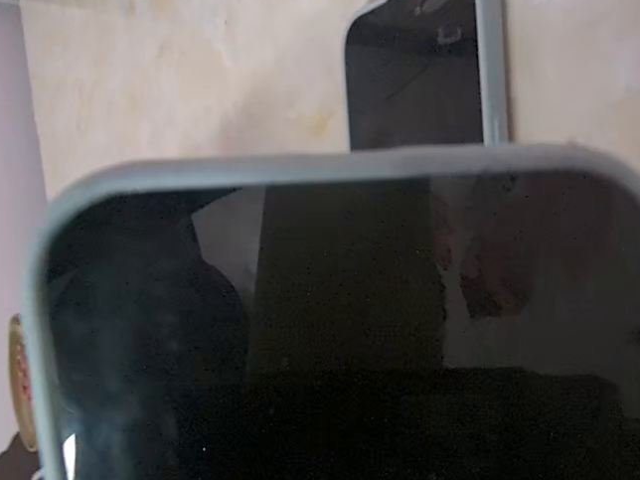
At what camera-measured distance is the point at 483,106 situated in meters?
0.209

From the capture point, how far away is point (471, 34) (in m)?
0.211

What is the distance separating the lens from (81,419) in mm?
78

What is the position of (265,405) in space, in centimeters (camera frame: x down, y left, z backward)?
(1.9, 0.6, -8.0)

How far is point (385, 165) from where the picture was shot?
7.7 centimetres

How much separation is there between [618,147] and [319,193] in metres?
0.136

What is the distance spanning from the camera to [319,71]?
0.300 metres

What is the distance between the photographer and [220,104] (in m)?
0.380

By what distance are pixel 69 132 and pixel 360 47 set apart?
0.423 metres

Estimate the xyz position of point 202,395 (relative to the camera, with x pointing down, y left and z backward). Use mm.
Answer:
(17, 14, -79)

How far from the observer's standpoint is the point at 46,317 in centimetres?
7.6

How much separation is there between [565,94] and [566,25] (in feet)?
0.062

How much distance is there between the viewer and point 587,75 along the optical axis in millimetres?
190

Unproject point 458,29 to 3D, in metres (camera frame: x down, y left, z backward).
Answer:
(-0.063, -0.045, -0.216)

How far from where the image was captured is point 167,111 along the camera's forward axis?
43.7cm
